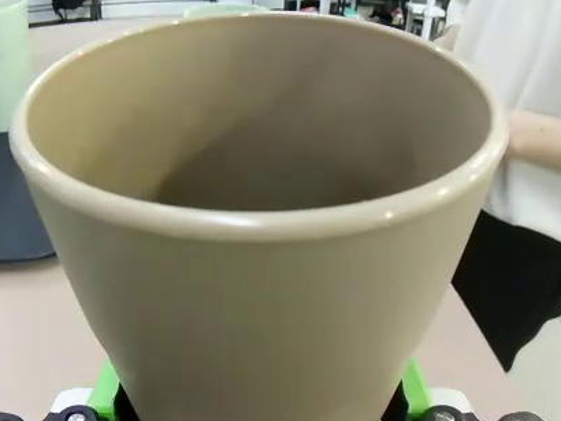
Query: Report the depth value at the surface at (x=298, y=40). Answer in inches. Leave out the unit.
Result: 4.3
Query: Depth check: is the surface at (x=331, y=309) in front of the surface at (x=205, y=60) from the camera's point of view?
Result: yes
Query: Give the depth of the surface at (x=439, y=369) relative to the camera. Answer in inches. Leave out the unit.
Result: 13.1
